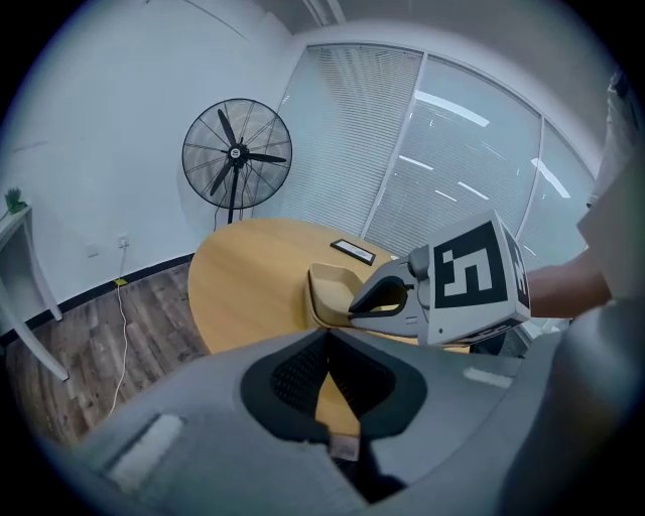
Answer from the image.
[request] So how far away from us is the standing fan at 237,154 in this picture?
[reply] 799mm
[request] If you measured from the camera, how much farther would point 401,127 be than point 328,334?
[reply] 682mm
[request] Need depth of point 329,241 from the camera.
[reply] 732mm
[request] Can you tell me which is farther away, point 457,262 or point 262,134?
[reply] point 262,134
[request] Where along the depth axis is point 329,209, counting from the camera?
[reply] 1133mm
